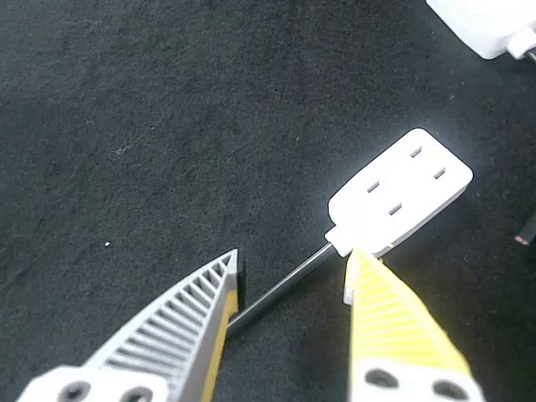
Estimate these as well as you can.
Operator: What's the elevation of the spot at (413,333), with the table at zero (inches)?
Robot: 2.3
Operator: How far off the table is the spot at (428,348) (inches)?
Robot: 2.4
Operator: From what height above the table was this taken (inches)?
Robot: 6.4
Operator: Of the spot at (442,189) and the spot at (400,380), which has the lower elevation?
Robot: spot at (442,189)
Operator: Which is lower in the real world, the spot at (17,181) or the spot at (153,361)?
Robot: spot at (17,181)
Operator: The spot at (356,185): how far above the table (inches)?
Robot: 0.8
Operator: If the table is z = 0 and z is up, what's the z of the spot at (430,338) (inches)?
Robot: 2.3
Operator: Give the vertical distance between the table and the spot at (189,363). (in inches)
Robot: 3.0
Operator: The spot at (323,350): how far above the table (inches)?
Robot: 0.0
